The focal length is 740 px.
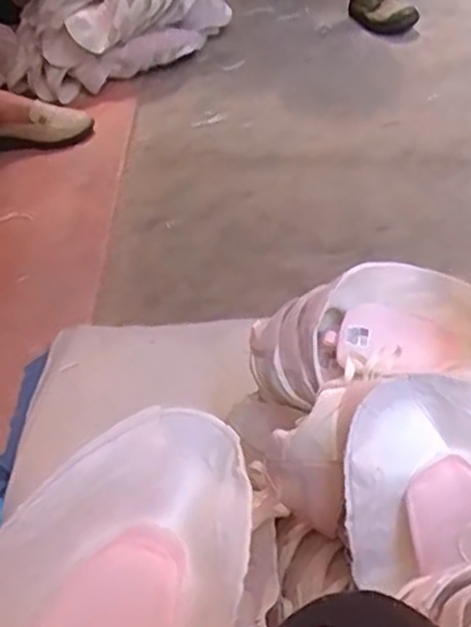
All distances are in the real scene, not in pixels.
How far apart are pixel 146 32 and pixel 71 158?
0.411 meters

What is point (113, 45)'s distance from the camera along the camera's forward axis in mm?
1690

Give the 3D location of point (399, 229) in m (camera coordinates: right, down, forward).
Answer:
(0.276, -0.142, 1.241)

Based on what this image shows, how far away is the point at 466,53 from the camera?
171.1cm

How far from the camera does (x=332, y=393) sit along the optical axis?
0.623m

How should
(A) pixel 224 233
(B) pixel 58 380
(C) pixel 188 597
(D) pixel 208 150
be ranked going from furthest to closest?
1. (D) pixel 208 150
2. (A) pixel 224 233
3. (B) pixel 58 380
4. (C) pixel 188 597

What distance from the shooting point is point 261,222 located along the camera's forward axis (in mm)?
1254

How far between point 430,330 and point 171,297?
0.499 metres

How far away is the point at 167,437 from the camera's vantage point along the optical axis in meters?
0.459

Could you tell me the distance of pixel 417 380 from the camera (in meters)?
0.574

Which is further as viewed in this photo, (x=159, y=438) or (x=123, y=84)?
(x=123, y=84)

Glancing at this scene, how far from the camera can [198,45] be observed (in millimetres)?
1871

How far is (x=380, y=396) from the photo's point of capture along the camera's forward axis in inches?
22.46

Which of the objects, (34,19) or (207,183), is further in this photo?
(34,19)

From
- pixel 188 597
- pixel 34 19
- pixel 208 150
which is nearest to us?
pixel 188 597

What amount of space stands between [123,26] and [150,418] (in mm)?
1425

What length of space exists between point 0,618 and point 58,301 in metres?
0.798

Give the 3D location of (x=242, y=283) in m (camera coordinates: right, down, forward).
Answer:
(0.012, -0.048, 1.169)

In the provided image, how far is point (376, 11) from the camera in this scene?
178.6cm

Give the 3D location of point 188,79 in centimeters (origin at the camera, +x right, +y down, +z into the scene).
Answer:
(-11.5, -57.5, 181.3)

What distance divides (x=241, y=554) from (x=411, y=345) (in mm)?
432

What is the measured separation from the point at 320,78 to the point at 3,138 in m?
0.689

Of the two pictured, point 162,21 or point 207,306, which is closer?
point 207,306
